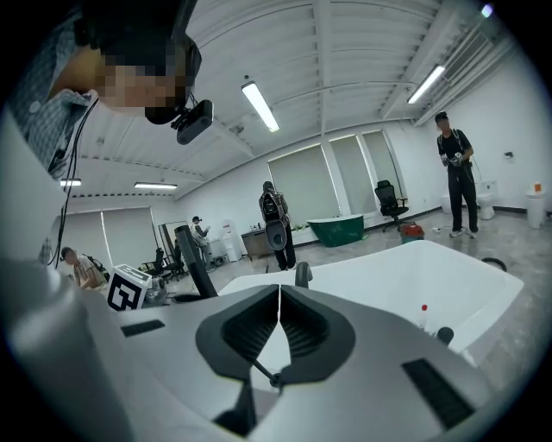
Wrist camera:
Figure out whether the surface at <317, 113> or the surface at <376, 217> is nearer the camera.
In the depth comparison of the surface at <376, 217> and the surface at <317, 113>, the closer one is the surface at <317, 113>.
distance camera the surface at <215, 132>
The camera's distance to the surface at <215, 132> comes out to 1.85 metres.
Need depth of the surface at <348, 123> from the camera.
From the lens, the surface at <348, 123> is about 2.44 metres away.
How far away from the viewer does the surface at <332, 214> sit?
Along the camera's viewing axis, the surface at <332, 214> is 3.17 metres out.
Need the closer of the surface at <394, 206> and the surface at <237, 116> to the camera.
Comparing how far the surface at <394, 206> and the surface at <237, 116> are from the camera, the nearer is the surface at <237, 116>.
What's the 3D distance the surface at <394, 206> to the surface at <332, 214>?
A straight line from the surface at <394, 206> to the surface at <332, 214> would be 1.50 metres long.
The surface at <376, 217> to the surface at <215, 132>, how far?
The estimated distance from the surface at <215, 132> to the surface at <376, 217> is 3.87 metres.
